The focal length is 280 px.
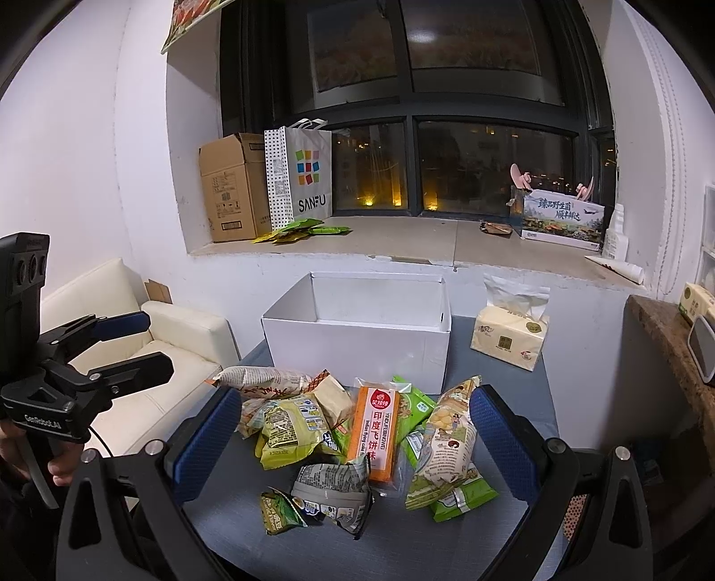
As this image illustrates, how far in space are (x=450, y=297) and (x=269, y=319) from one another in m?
0.395

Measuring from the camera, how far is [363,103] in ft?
2.894

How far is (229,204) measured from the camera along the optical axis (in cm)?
86.8

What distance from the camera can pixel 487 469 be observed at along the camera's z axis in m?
0.269

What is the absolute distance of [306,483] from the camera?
234 mm

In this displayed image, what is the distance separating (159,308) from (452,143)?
4.698 feet

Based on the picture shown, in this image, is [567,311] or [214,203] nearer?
[567,311]

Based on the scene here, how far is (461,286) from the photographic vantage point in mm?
570

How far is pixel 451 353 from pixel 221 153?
3.067 feet

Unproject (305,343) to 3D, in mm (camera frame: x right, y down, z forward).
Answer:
(-70, 53, 411)

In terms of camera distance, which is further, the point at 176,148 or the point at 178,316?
the point at 178,316

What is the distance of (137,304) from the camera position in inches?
44.23

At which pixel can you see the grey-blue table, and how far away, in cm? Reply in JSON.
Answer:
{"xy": [241, 510], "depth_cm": 24.4}

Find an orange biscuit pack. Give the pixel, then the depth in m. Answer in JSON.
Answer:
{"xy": [376, 436], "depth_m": 0.306}

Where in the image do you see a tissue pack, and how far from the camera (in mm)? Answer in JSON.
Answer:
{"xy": [510, 333], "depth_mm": 410}

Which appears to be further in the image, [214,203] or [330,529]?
[214,203]

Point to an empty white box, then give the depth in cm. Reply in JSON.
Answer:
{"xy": [358, 344], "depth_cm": 38.6}

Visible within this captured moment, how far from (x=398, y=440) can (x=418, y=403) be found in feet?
0.195

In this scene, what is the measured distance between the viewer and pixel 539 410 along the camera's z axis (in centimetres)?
33.0

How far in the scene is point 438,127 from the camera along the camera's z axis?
85.6 cm

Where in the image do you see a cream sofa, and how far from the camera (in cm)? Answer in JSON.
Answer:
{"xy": [148, 340], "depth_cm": 108.8}

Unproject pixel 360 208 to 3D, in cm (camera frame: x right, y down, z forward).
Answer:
(3.7, -44.3, 115.1)
